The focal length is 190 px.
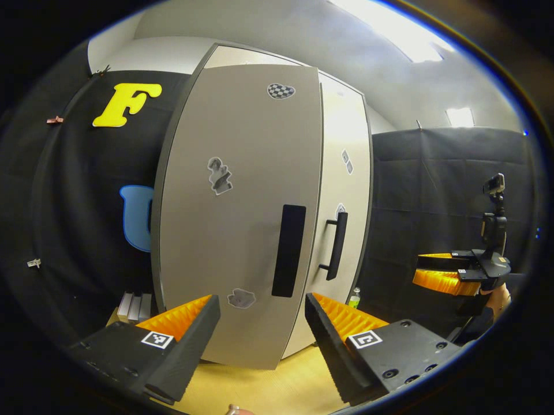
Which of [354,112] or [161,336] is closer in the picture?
[161,336]

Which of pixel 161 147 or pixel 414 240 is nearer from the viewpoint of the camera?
pixel 161 147

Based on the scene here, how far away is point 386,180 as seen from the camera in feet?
3.928

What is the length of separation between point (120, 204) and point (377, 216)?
154.7 centimetres

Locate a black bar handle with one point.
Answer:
(337, 245)

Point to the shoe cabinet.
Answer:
(264, 58)

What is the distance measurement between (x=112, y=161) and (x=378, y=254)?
1689 millimetres

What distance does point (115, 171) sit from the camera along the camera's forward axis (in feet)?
1.758

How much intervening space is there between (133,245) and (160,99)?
0.796m

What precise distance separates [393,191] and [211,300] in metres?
1.385

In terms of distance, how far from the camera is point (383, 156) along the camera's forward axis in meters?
1.215

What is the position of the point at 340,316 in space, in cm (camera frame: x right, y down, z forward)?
(4.4, 8.0, 9.6)

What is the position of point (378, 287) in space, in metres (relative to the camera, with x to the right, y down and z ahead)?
(0.769, 0.661, 1.106)

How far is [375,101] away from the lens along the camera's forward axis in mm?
1734

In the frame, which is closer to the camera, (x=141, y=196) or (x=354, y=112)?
(x=354, y=112)

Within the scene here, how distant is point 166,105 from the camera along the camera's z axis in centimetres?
64.3

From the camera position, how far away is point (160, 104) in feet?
2.045

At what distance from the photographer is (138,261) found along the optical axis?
23.79 inches

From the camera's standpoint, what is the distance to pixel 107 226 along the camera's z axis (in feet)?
1.714
